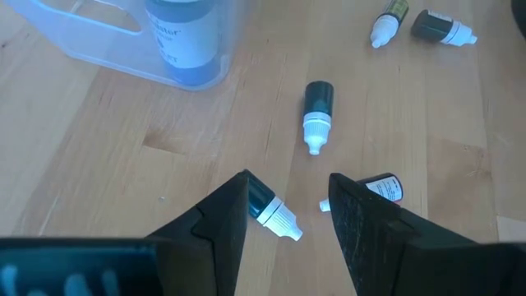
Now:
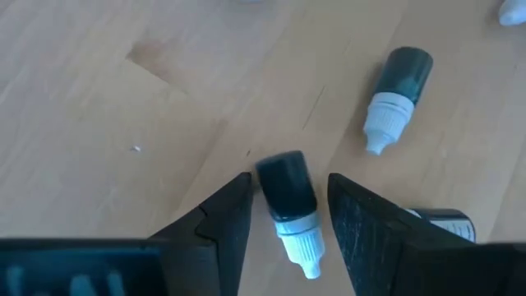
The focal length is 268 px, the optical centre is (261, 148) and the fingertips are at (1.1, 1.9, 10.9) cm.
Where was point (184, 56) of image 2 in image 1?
[177, 132]
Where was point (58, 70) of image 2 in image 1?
[105, 164]
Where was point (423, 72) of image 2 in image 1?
[328, 94]
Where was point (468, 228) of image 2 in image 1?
[394, 182]
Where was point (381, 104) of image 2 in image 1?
[309, 121]
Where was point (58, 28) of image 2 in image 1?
[100, 140]
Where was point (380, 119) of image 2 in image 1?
[311, 131]
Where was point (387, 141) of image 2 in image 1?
[320, 143]
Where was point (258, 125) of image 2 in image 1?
[235, 159]
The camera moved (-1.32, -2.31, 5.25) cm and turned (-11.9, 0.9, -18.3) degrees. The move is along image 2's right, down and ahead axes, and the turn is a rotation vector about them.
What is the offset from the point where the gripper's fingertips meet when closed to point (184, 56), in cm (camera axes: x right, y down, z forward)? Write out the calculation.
In image 1: (177, 132)
Lens distortion: small
Corrected for the turn = (177, 132) rotated by (11.9, -0.9, 18.3) degrees = (187, 47)
Parallax in y = 47 − 56 = -9 px, too small to triangulate
Depth by eye ≈ 10.6 cm
Right of the camera = (x − centre x) × depth ÷ focal length = (184 − 261) × 10.6 ÷ 268 = -3.0 cm
Down from the camera = (y − centre y) × depth ÷ focal length = (56 − 148) × 10.6 ÷ 268 = -3.6 cm
From the fingertips = (right, down, depth) − fingertips = (-3.0, -3.6, 10.6) − (1.1, 1.9, 10.9) = (-4.1, -5.5, -0.3) cm
Would closing now pinch that exact spot? no
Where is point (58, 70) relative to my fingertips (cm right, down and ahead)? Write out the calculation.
In image 1: (105, 164)
Lens distortion: small
Corrected for the turn = (105, 164) rotated by (11.9, -0.9, 18.3) degrees = (107, 56)
Parallax in x = 107 − 58 = 49 px
Pixels from centre = 107 − 261 = -154 px
Depth = (focal length × move right − pixels from centre × move ahead) ÷ parallax = (268 × (-1.32) − (-154) × 5.25) ÷ 49 = (-353.76 − (-808.5)) ÷ 49 = 454.74 ÷ 49 = 9.3 cm
Right of the camera = (x − centre x) × depth ÷ focal length = (58 − 261) × 9.3 ÷ 268 = -7.0 cm
Down from the camera = (y − centre y) × depth ÷ focal length = (70 − 148) × 9.3 ÷ 268 = -2.7 cm
From the fingertips = (right, down, depth) − fingertips = (-7.0, -2.7, 9.3) − (1.1, 1.9, 10.9) = (-8.1, -4.6, -1.6) cm
Would closing now pinch that exact spot? no
